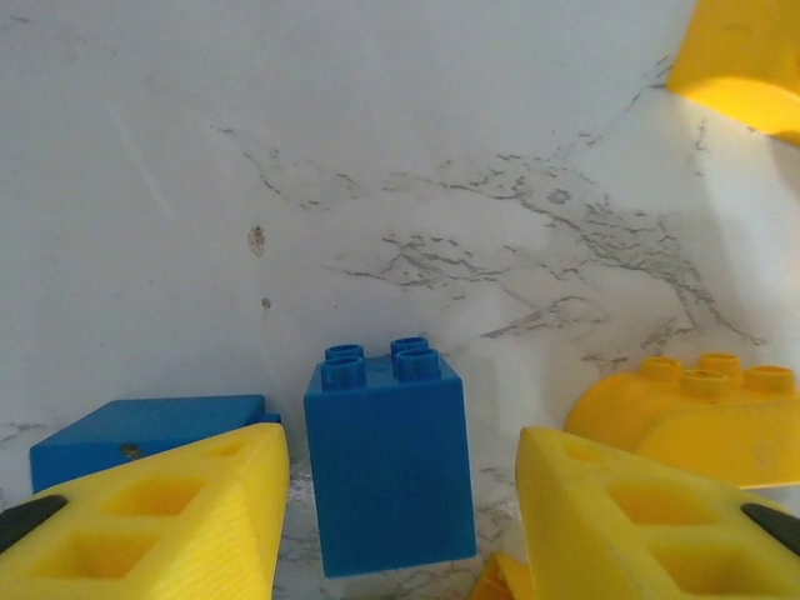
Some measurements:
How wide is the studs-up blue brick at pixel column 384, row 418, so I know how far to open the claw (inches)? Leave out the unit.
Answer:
1.2
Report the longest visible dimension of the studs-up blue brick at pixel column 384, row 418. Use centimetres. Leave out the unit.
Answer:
4.5
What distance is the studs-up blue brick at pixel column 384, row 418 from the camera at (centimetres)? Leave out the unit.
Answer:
9.6
